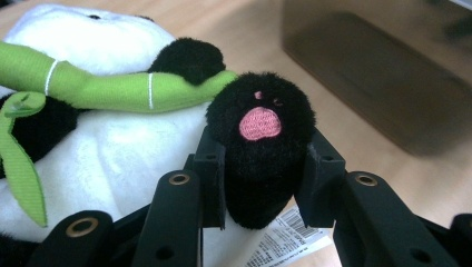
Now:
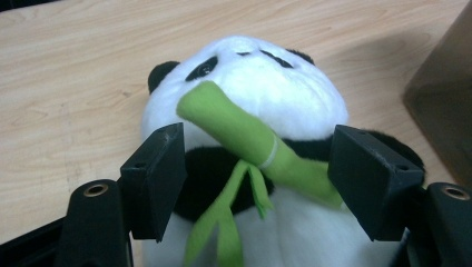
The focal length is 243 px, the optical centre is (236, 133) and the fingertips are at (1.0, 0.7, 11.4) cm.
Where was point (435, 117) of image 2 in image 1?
[313, 54]
